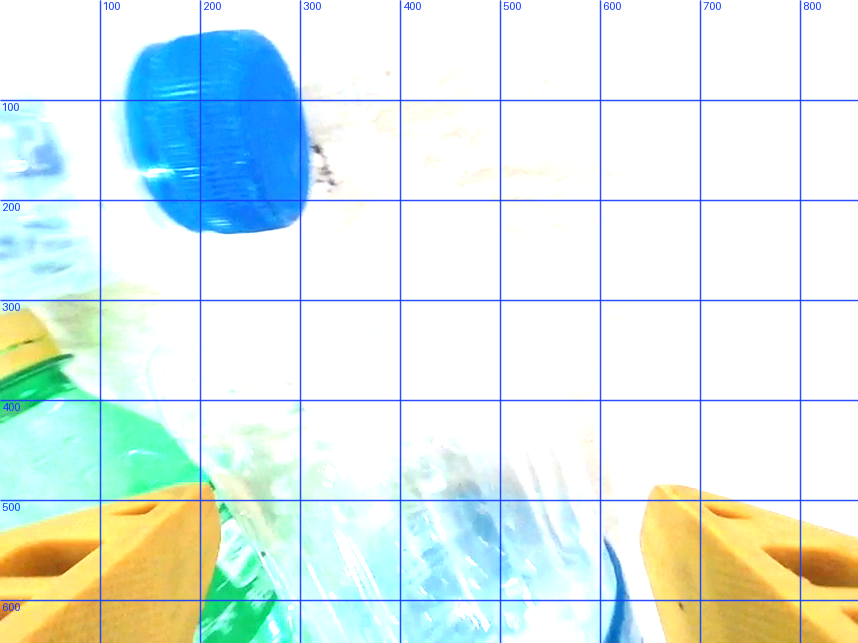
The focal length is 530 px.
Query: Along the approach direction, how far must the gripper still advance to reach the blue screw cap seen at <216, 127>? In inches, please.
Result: approx. 0.5 inches
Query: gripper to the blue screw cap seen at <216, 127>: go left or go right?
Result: left
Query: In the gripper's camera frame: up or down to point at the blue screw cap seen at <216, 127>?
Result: up
